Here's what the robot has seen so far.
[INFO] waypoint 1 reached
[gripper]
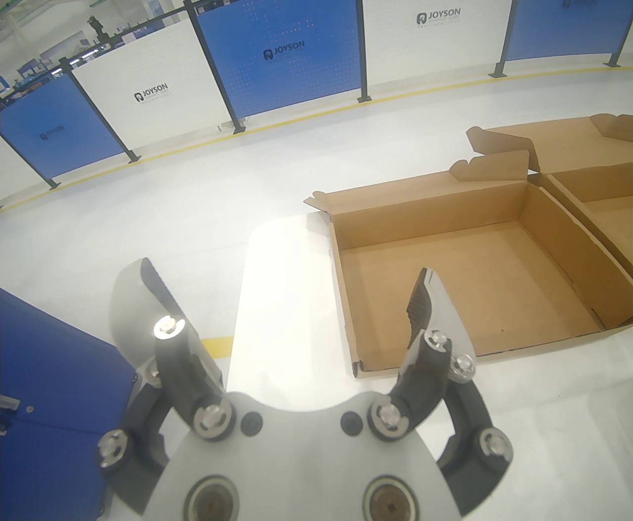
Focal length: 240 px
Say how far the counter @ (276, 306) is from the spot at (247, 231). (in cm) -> 134.5
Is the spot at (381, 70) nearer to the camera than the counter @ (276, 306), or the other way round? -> counter @ (276, 306)
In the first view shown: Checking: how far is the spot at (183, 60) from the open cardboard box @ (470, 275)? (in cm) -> 317.3
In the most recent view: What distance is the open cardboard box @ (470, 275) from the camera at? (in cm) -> 33.3
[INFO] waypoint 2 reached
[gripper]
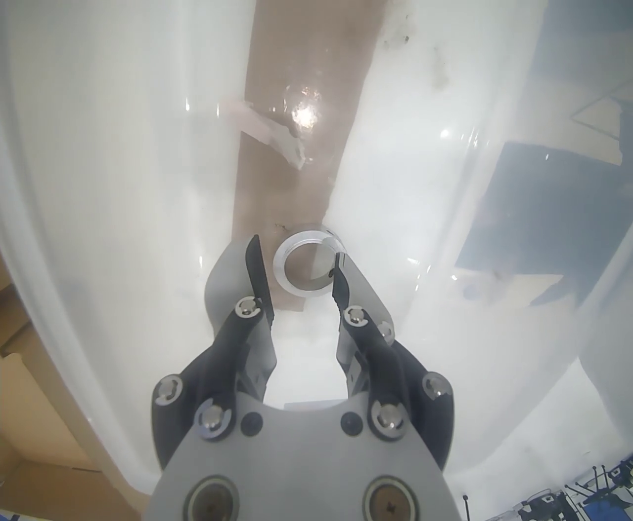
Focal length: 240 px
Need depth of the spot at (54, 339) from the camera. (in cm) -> 18.2
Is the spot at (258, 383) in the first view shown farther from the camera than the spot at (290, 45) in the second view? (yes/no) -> Yes.
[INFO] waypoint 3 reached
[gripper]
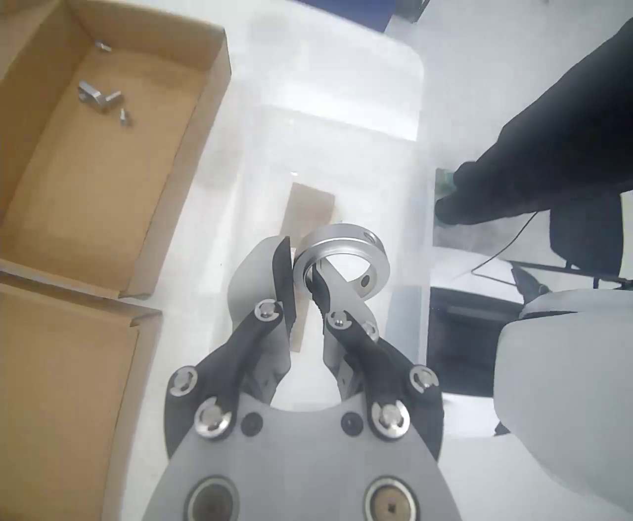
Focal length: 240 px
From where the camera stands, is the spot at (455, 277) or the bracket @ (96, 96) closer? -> bracket @ (96, 96)
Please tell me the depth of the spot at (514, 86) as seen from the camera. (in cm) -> 144.9
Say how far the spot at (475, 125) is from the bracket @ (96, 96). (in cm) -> 173.3
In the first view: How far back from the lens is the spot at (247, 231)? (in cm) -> 163.4
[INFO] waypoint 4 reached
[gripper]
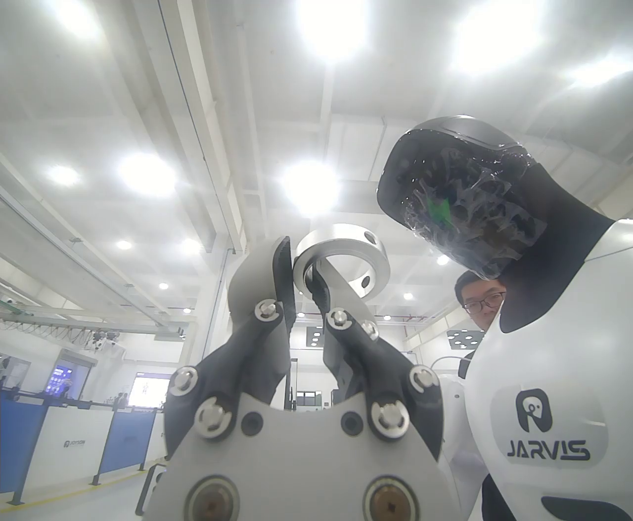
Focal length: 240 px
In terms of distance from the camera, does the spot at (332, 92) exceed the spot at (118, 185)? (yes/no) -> No.
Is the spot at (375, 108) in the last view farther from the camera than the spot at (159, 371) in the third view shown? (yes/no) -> Yes.
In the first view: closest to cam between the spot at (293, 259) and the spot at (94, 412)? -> spot at (293, 259)
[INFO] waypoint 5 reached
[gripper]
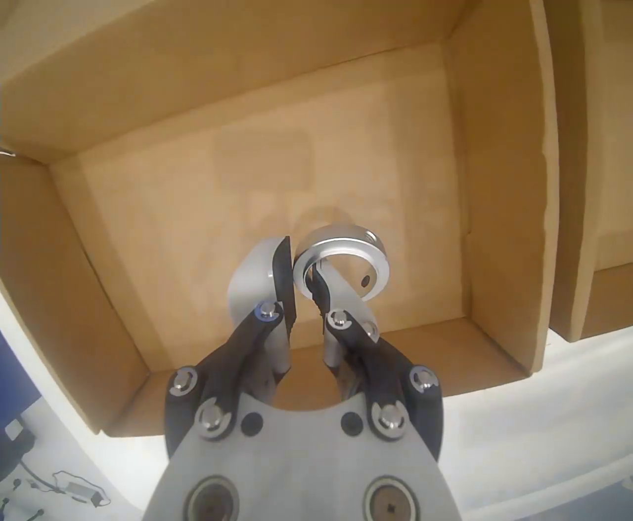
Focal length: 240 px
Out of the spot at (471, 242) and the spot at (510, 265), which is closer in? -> spot at (510, 265)
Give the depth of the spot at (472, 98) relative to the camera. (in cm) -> 13.5
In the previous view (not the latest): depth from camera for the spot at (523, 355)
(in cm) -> 20.0
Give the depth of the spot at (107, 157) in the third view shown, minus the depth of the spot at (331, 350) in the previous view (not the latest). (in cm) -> 18.9
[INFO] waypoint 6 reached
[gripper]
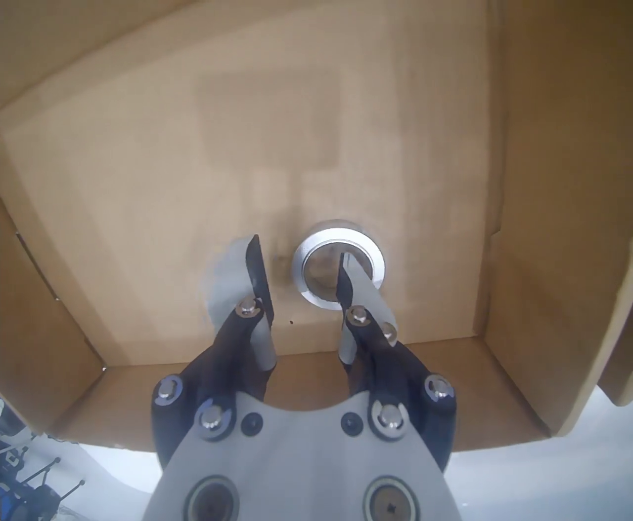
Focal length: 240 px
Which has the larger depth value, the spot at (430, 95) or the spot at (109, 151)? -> spot at (109, 151)
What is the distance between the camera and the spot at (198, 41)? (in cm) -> 10.2
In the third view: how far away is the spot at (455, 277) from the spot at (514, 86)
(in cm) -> 168.6
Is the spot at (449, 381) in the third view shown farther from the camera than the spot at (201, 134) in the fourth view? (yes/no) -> No.
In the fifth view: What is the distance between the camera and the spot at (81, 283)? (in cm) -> 18.0
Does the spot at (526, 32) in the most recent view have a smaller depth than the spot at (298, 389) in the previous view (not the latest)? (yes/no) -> Yes.
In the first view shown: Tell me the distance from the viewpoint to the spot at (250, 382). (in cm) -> 30.6
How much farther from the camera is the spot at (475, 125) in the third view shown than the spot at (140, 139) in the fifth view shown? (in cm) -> 115.7
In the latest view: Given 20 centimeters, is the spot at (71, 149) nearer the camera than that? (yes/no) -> Yes.
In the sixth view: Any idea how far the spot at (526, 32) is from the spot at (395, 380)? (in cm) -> 13.4
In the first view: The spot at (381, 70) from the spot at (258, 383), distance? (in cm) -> 316.8
